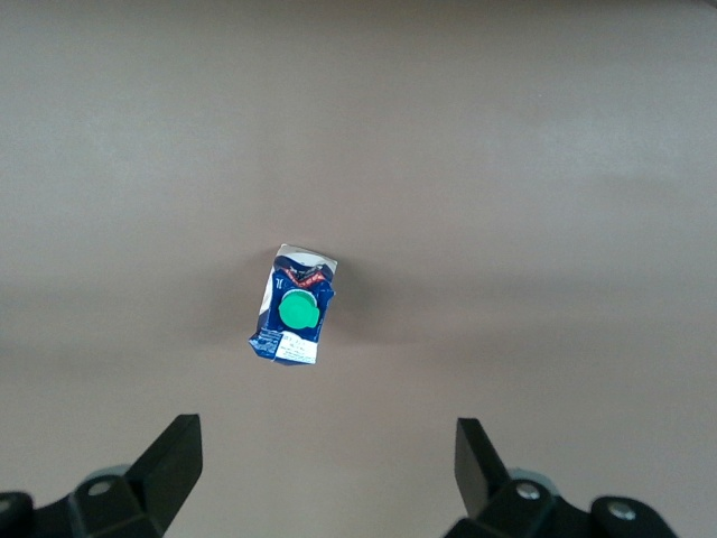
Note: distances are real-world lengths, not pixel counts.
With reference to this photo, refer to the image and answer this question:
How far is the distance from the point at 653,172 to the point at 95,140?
71.5 centimetres

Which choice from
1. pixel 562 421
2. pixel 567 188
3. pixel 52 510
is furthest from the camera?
pixel 562 421

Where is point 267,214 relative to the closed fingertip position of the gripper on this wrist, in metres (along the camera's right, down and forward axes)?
(-0.109, -0.131, 0.387)

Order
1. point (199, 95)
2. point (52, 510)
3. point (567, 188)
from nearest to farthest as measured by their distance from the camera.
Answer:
point (52, 510) < point (199, 95) < point (567, 188)

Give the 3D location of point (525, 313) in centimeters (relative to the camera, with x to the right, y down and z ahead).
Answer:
(22.6, 5.8, 59.3)

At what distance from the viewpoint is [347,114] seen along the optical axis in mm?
537

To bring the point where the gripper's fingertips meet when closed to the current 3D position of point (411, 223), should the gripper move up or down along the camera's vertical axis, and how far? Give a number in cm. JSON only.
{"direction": "up", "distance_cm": 12.1}

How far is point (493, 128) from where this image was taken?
1.802ft

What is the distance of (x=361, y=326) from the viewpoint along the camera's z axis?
1.912 ft

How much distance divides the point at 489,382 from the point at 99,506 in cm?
57.1

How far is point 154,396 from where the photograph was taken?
1.909ft

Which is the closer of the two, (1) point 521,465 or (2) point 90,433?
(2) point 90,433

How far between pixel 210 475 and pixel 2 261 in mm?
389

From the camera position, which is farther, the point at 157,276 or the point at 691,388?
the point at 691,388

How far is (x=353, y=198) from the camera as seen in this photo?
0.554 metres

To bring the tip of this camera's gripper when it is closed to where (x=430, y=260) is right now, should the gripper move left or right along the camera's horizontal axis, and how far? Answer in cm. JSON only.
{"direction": "right", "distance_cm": 10.2}

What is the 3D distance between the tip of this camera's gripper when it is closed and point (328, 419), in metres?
0.464

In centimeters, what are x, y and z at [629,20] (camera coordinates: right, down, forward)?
(33.5, -31.3, 53.7)

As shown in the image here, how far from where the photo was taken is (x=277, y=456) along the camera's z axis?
60.7cm

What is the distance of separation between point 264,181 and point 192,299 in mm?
181

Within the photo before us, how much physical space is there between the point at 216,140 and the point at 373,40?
22.7cm

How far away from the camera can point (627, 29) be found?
539mm

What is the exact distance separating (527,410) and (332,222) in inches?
15.16

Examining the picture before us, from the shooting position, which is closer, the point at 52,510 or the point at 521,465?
the point at 52,510

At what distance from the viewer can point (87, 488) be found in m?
0.106

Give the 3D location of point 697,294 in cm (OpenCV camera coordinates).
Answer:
(47.3, 3.3, 60.4)

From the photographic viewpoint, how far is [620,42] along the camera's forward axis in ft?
1.773
